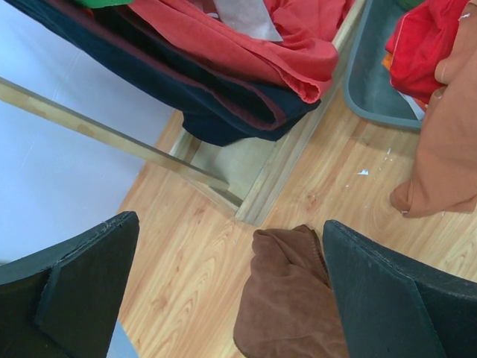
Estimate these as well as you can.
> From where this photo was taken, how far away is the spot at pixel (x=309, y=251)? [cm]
The depth is 43.0 cm.
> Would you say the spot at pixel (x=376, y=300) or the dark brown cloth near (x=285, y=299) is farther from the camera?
I'd go with the dark brown cloth near (x=285, y=299).
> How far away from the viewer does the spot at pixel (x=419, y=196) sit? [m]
Depth: 0.376 m.
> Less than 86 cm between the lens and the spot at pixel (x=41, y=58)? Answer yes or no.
yes
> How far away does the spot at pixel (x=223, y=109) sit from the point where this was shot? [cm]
I'd say 37.2 cm.
